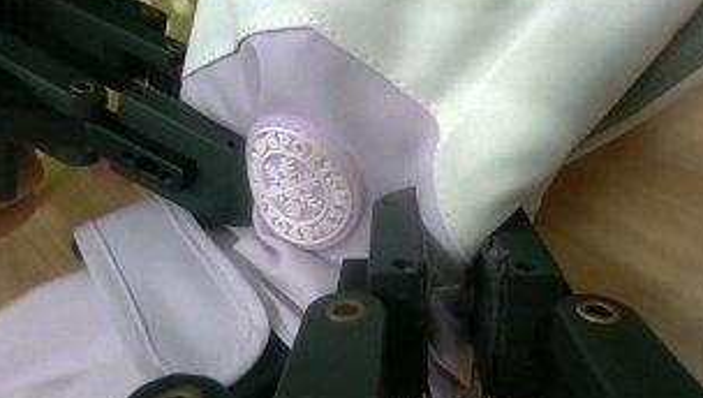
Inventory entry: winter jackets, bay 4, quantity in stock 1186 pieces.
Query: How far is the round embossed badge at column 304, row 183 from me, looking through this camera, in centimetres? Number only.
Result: 9.5
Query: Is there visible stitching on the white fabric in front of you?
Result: Yes, a line of stitching runs along the edge of the white fabric.
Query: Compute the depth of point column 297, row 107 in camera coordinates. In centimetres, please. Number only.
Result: 9.1
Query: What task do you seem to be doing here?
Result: Handling a garment
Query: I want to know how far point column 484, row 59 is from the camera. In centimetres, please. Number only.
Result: 7.9
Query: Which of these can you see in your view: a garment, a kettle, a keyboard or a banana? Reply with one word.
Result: Garment
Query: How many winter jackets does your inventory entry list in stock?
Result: 1186 pieces
